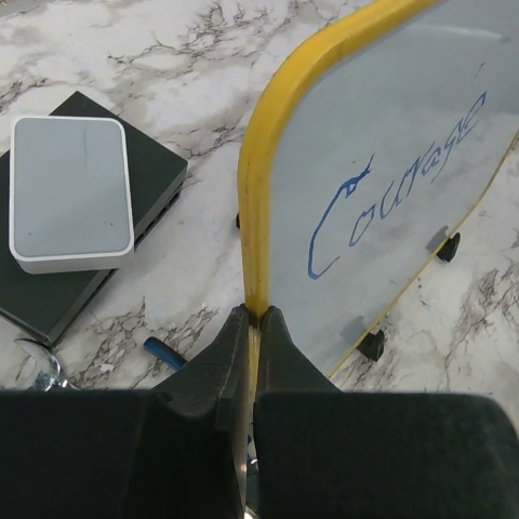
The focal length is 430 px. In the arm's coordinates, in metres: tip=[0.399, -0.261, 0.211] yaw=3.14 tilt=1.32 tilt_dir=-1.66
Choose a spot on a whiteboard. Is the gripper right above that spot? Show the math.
Whiteboard: pixel (390, 148)
Where the gripper would land: (259, 318)
Gap right in the image ≈ 0.039 m
Gap up in the image ≈ 0.056 m
Image right, in the arm's axes = (cos(yaw), sin(yaw)) = (cos(3.14), sin(3.14)) = (-1.000, 0.002)
Image up, in the arm's axes = (-sin(yaw), cos(yaw)) = (-0.002, -1.000)
Move = gap right × image right + gap up × image up = 0.039 × (-1.000, 0.002) + 0.056 × (-0.002, -1.000) = (-0.039, -0.056) m
New position = tip + move = (0.399, -0.261) + (-0.039, -0.056) = (0.360, -0.317) m
Distance to move = √((-0.039)² + (-0.056)²) = 0.068 m
Lined up (within 0.02 m)? 0.068 ≥ 0.02, so no
